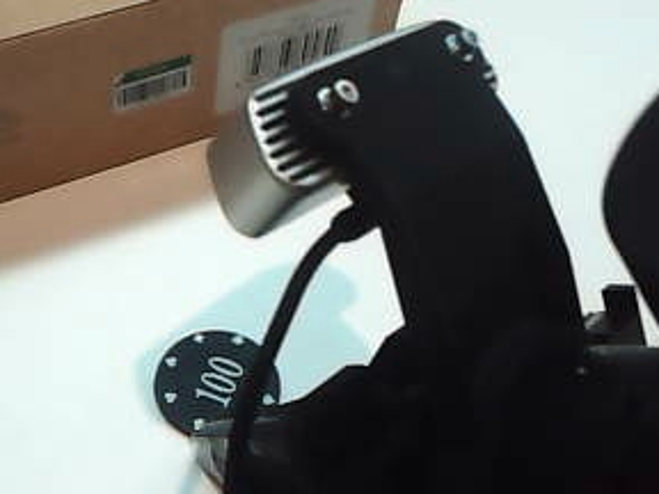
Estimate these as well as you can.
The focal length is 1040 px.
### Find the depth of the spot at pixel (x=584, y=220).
That's 0.378 m.

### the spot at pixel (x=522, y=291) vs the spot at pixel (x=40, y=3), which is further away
My answer is the spot at pixel (x=40, y=3).

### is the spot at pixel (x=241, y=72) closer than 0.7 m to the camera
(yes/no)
Yes

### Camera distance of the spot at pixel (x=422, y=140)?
Close to 0.205 m.

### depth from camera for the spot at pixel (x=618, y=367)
Estimated at 0.208 m.

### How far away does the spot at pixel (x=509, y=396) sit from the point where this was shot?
That's 0.206 m.

